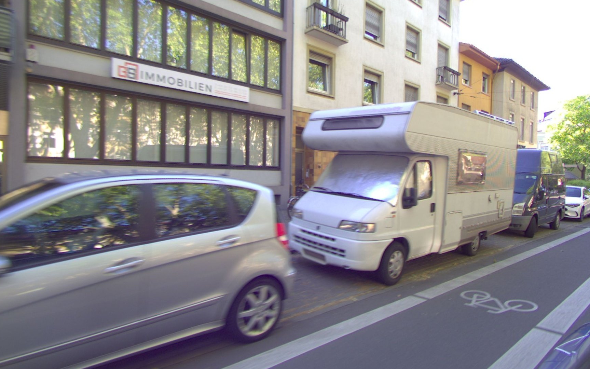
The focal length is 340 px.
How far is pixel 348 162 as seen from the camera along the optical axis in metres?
6.38

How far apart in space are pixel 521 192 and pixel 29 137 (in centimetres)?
1324

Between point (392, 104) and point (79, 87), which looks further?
point (79, 87)

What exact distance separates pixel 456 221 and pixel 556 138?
56.7 meters

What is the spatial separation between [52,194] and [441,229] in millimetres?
5654

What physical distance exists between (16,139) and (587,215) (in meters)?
21.8

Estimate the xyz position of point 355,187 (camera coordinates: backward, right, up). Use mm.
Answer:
(-5758, 1024, -48)

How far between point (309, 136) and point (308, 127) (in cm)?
18

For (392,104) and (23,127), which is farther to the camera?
(23,127)

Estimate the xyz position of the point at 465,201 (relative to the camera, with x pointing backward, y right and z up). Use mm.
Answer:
(-6430, 3223, -309)

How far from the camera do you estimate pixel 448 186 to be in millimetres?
5947

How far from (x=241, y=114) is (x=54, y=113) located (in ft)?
18.2

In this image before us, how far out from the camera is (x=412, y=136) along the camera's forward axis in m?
4.98

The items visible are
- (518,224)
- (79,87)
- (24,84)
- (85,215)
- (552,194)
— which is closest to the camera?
(85,215)

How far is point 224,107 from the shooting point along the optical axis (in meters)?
11.3

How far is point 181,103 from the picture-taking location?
10384 mm

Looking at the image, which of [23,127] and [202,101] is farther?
[202,101]

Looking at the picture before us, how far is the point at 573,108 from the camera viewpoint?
160 feet

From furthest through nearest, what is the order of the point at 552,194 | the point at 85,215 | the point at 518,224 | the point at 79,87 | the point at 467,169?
1. the point at 552,194
2. the point at 518,224
3. the point at 79,87
4. the point at 467,169
5. the point at 85,215

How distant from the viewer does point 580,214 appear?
46.5 ft

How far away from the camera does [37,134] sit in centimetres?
835

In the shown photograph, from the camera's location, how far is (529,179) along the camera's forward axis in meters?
11.2

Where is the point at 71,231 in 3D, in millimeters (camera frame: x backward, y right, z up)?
(-3624, -2386, -481)
